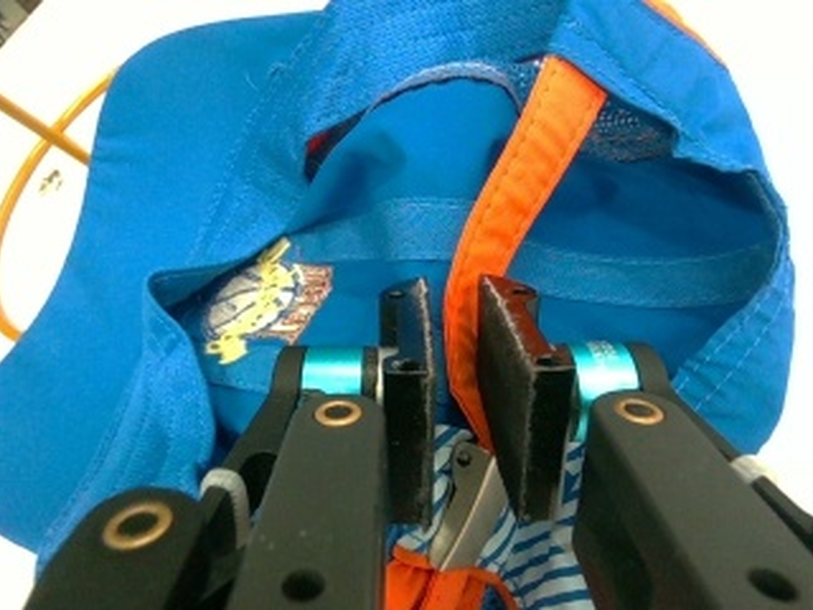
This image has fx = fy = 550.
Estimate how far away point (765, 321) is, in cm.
8.7
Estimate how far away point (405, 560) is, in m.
0.102
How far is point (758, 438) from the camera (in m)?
0.090
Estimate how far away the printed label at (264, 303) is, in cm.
17.3
